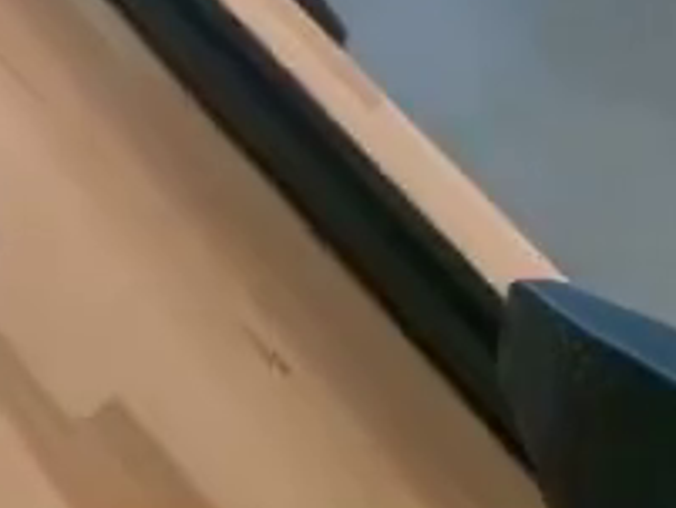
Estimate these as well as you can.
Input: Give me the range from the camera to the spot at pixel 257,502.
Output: Approx. 28.3 cm
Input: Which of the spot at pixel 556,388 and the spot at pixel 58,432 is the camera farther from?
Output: The spot at pixel 58,432
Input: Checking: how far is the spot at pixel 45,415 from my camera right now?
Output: Approx. 28.2 cm
